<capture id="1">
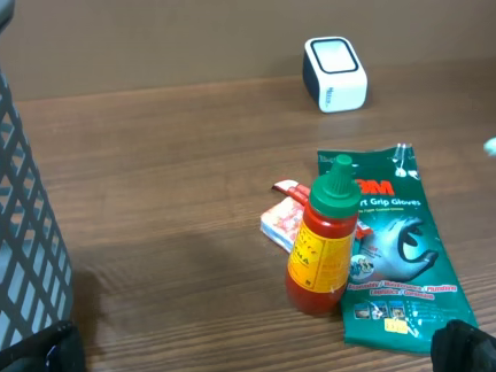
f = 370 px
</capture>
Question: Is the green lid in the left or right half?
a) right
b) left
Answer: a)

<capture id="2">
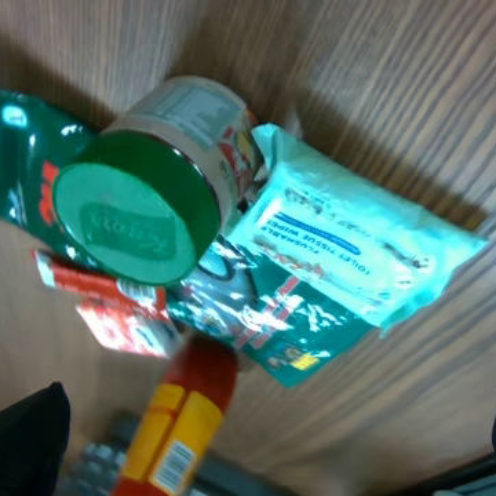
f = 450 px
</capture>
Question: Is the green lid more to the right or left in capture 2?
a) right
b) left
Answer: b)

